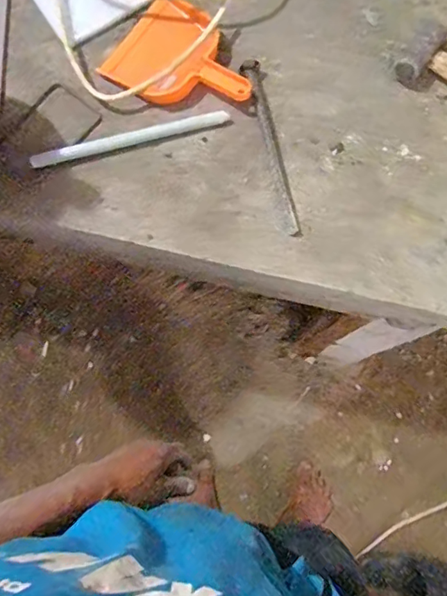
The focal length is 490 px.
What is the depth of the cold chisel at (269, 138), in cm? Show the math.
Edges: (247, 59), (293, 236)
Real size: about 25.6 cm
Size in the image = sqrt((293 - 247)^2 + (236 - 59)^2) = 183 px
Distance = focal length * real size / size in the image = 490 * 25.6 / 183 = 68.5 cm
